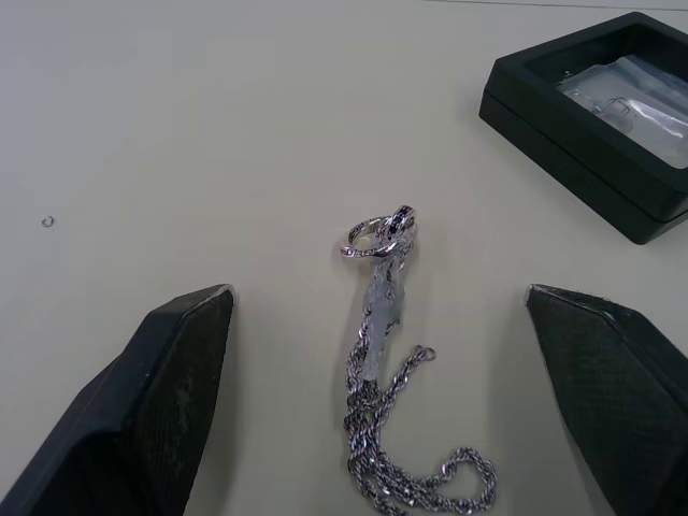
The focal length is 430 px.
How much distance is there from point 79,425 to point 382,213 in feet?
0.29

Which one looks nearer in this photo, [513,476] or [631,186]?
[513,476]

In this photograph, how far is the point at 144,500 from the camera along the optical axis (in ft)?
0.19

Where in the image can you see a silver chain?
[363,432]

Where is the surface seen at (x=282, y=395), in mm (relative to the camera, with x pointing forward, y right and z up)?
(91, -13, -30)

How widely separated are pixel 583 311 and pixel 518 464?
0.03 m

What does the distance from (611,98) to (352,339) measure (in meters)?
0.12

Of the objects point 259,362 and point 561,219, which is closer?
point 259,362

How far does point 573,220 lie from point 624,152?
2.2 centimetres

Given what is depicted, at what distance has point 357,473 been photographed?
0.08 m

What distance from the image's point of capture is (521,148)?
13.8cm

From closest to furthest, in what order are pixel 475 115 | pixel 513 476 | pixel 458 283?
1. pixel 513 476
2. pixel 458 283
3. pixel 475 115

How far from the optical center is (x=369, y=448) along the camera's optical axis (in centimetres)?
8.5

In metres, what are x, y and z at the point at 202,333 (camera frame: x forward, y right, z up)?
(0.079, -0.026, -0.015)

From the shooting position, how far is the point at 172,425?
64 mm

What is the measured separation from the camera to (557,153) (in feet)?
0.41

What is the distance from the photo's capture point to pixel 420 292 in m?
0.11

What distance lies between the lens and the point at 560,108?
121 mm
